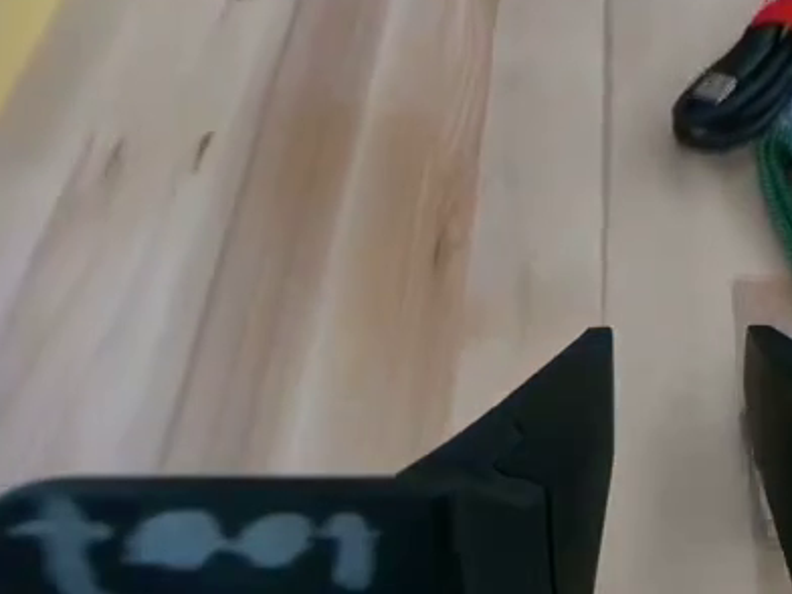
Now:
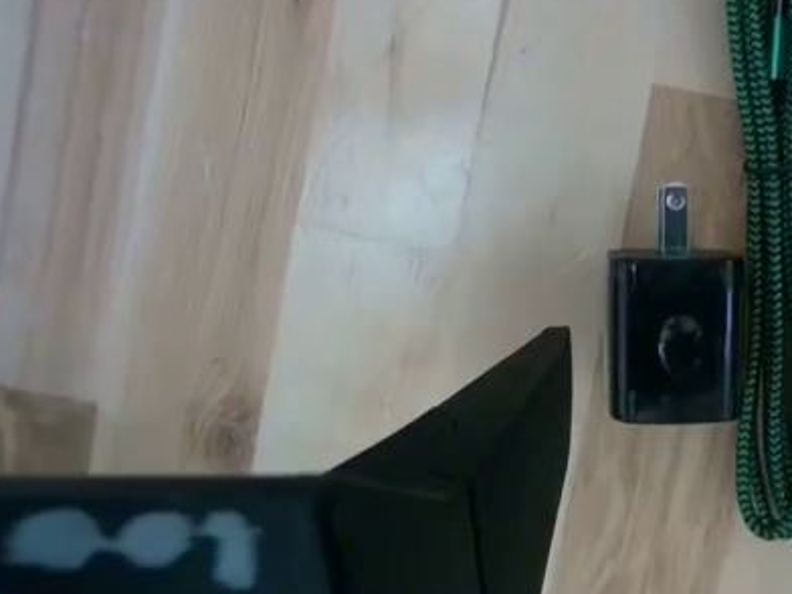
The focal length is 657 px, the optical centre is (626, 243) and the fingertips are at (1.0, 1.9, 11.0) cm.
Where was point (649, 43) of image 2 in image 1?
[719, 252]
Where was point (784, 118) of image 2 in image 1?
out of view
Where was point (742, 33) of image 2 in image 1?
out of view
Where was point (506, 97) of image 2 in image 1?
[619, 305]
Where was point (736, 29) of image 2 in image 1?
[786, 227]
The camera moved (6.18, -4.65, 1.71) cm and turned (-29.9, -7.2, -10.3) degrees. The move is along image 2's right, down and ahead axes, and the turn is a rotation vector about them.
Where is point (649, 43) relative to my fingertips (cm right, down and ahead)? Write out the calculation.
In image 1: (719, 252)
Lens distortion: small
With the camera's turn undone = (719, 252) rotated by (29.9, 7.2, 10.3) degrees = (857, -97)
Parallax in x = 857 - 649 = 208 px
Pixels from centre = 857 - 626 = 231 px
Depth = (focal length * move right - pixels from centre * move ahead) / parallax = (657 * 6.18 - 231 * 1.71) / 208 = (4060.26 - 395.01) / 208 = 3665.25 / 208 = 17.6 cm
Right of the camera = (x - centre x) * depth / focal length = (649 - 626) * 17.6 / 657 = 0.6 cm
Down from the camera = (y - centre y) * depth / focal length = (43 - 243) * 17.6 / 657 = -5.4 cm
From the fingertips = (right, down, depth) - fingertips = (0.6, -5.4, 17.6) - (1.0, 1.9, 11.0) = (-0.4, -7.3, 6.6) cm
Would closing now pinch that exact spot? no
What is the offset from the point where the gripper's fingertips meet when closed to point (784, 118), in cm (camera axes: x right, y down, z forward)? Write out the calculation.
In image 1: out of view, so can't triangulate
Depth by eye: about 16.6 cm
Right of the camera = (x - centre x) * depth / focal length = (784 - 626) * 16.6 / 657 = 4.0 cm
Down from the camera = (y - centre y) * depth / focal length = (118 - 243) * 16.6 / 657 = -3.2 cm
From the fingertips = (right, down, depth) - fingertips = (4.0, -3.2, 16.6) - (1.0, 1.9, 11.0) = (3.0, -5.1, 5.6) cm
Would closing now pinch that exact spot? no
